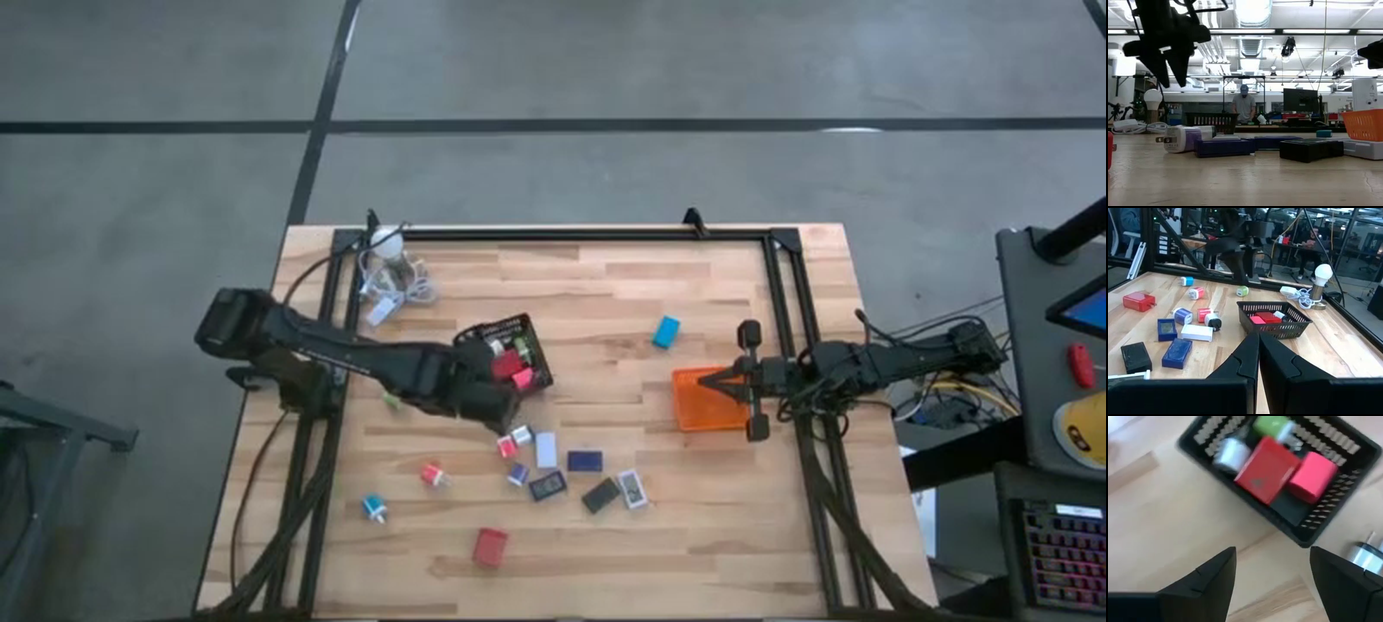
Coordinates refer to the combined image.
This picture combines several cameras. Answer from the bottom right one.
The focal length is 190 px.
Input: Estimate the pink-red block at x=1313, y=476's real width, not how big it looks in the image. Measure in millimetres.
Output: about 32 millimeters
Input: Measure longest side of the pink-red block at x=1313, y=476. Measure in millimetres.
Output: about 46 millimeters
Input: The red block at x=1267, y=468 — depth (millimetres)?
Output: about 185 millimeters
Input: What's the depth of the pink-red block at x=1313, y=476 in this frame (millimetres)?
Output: about 179 millimeters
